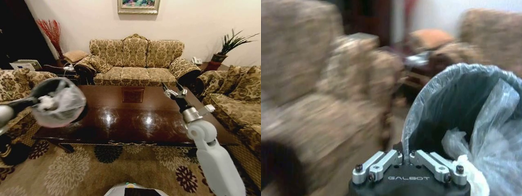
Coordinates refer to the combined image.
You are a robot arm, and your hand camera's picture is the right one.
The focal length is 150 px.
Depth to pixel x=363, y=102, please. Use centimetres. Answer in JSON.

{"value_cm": 117.0}

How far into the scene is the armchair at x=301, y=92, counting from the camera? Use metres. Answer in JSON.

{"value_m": 1.211}

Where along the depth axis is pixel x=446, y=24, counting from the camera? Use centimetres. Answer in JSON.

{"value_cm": 218.1}

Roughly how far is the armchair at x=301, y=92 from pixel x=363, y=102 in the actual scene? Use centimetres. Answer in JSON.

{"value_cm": 49.6}

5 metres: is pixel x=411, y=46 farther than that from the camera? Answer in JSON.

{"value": false}

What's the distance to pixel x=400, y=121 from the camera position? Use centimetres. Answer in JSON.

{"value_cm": 175.2}

